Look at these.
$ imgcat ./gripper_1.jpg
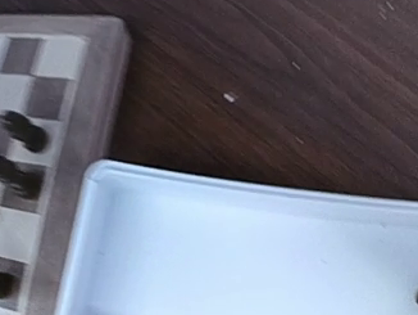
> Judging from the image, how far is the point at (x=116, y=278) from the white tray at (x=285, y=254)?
~10.3cm
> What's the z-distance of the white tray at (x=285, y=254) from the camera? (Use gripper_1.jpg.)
~25.7cm
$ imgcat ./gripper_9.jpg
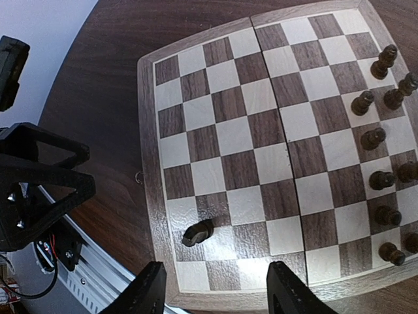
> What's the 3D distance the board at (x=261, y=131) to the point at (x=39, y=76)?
~45.8cm
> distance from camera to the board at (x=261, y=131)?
~18.6cm
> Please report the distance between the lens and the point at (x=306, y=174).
~16.9cm
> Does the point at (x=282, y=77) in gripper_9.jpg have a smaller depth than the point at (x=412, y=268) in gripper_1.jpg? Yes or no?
Yes
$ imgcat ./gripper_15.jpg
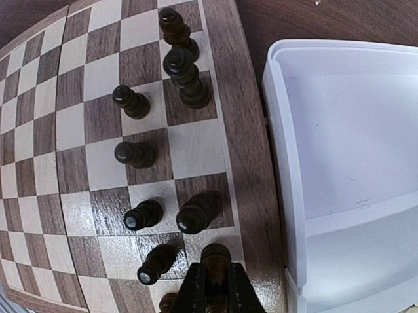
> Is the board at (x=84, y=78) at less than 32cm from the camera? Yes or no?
Yes
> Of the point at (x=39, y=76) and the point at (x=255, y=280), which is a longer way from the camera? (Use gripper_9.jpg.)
The point at (x=39, y=76)
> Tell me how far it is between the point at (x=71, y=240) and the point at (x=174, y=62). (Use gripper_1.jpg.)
~14.2cm
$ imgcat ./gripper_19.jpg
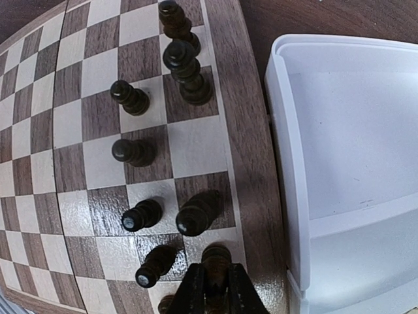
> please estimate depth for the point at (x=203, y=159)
~11.9cm
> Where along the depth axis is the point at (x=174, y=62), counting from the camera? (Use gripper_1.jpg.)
~30.3cm
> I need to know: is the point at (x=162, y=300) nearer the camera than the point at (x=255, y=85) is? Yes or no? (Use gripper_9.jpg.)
Yes
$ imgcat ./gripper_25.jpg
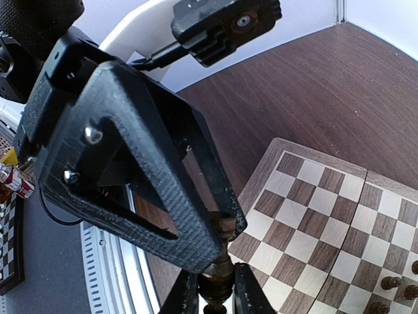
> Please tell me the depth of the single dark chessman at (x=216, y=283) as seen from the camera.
~7.9cm
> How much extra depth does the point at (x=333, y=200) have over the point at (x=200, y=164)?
~11.8cm
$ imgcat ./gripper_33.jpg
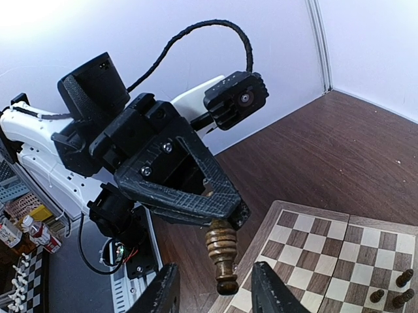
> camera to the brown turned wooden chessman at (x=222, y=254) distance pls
~10.1cm
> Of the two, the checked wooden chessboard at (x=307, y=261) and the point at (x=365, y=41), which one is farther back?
The point at (x=365, y=41)
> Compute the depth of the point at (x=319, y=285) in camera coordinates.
~24.5cm
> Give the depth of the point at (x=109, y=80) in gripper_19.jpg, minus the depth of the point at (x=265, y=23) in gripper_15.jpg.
-2.2cm
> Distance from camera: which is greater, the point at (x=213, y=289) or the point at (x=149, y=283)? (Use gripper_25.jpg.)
The point at (x=149, y=283)
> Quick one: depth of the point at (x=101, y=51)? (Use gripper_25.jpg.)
~8.4cm
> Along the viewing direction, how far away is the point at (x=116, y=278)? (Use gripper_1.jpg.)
~25.5cm
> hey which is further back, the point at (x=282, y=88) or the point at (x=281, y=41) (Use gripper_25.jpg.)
The point at (x=281, y=41)
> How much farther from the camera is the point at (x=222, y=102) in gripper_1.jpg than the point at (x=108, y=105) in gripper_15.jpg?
16.0cm
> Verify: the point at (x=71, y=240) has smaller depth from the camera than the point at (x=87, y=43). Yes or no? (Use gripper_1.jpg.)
Yes
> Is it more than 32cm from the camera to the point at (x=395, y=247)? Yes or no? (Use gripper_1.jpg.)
No
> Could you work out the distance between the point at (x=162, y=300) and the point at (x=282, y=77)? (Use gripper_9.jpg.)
~19.2cm
